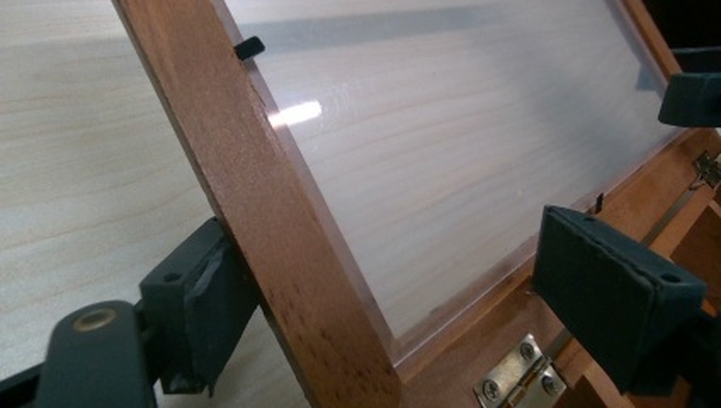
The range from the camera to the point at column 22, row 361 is 95 mm.
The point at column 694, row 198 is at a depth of 163 mm.
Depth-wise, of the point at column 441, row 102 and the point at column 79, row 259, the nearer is the point at column 79, row 259.
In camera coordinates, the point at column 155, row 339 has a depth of 62 mm.
